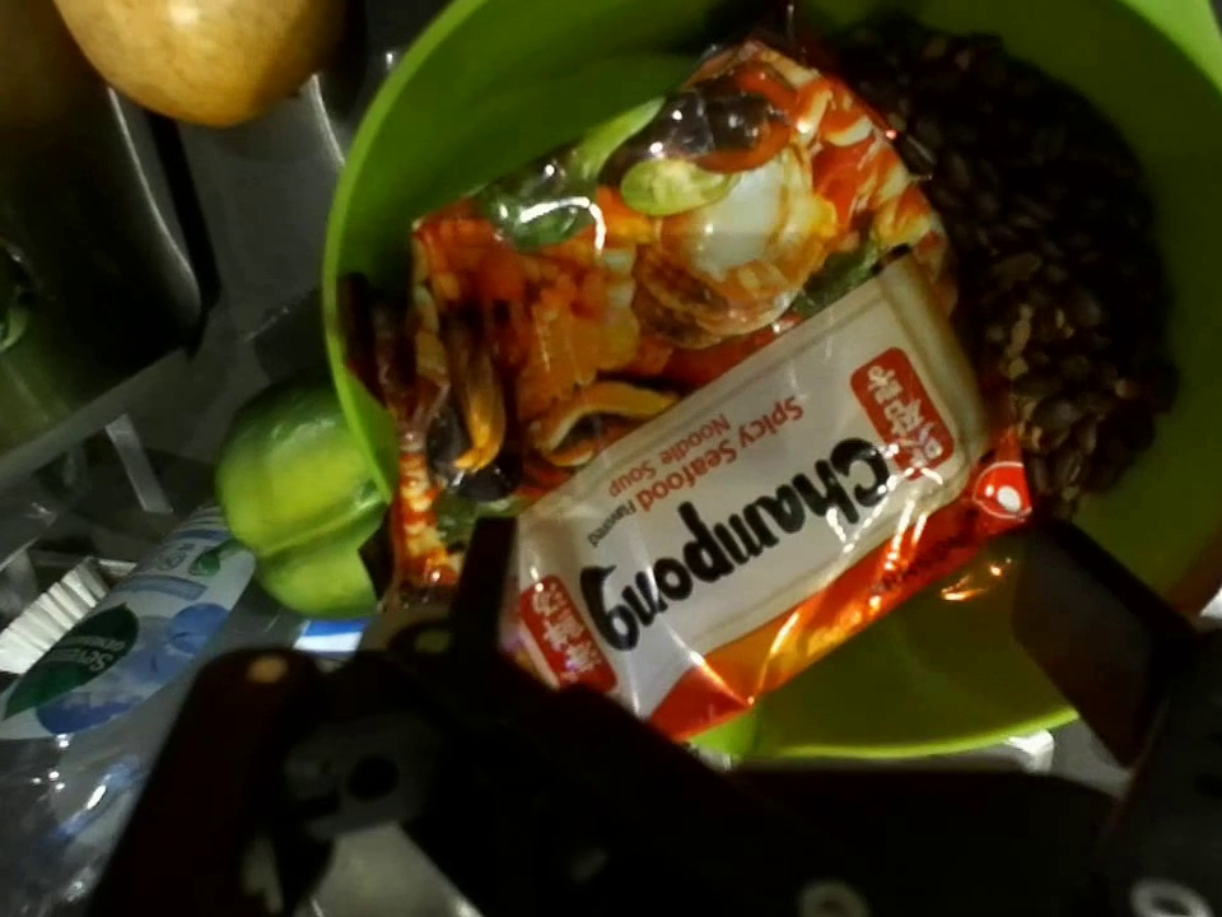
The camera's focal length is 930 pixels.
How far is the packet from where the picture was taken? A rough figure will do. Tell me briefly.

Looks like 8 inches.

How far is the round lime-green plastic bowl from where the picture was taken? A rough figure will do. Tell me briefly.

Looks like 8 inches.

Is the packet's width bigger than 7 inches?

no

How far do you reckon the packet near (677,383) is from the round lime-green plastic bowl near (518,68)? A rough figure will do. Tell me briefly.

Around 3 inches.

